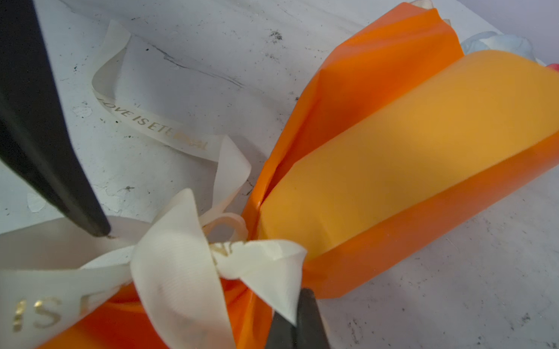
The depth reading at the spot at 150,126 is 24cm.
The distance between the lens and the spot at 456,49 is 20cm.
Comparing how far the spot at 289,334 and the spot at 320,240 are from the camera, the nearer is the spot at 289,334.
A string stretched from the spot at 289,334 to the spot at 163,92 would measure 25cm.
